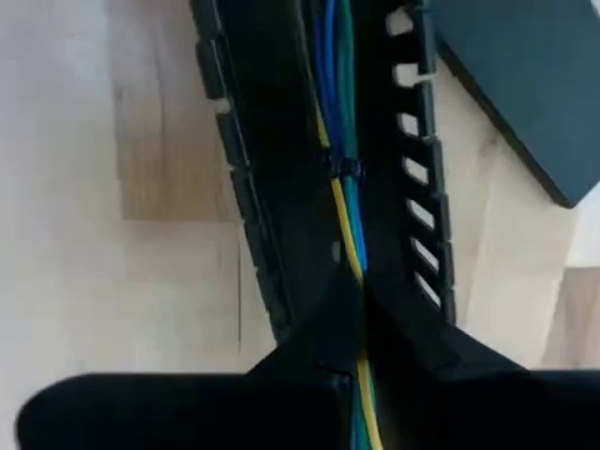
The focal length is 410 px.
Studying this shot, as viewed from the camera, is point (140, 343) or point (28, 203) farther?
point (140, 343)

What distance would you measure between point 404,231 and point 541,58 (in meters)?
0.081

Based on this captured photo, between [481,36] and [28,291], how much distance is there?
0.180 metres

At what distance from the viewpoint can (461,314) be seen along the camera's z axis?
174 mm

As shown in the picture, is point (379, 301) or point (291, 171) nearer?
point (379, 301)

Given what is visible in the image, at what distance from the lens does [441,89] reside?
14.3 cm

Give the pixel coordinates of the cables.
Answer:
(338, 114)

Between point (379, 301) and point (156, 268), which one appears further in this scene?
point (156, 268)

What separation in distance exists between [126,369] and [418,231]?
0.123m

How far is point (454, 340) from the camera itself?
0.066 m

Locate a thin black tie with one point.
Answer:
(344,165)

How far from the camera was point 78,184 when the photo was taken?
0.139 metres

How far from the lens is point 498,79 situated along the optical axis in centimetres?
14.0

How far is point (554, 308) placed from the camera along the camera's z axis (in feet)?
0.590

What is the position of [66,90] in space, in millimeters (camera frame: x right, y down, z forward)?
(-71, -41, 130)

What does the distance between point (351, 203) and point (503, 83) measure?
3.16 inches

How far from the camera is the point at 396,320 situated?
74 millimetres

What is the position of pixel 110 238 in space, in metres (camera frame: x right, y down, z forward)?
(-0.065, 0.005, 0.146)

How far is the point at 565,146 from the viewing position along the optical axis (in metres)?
0.150
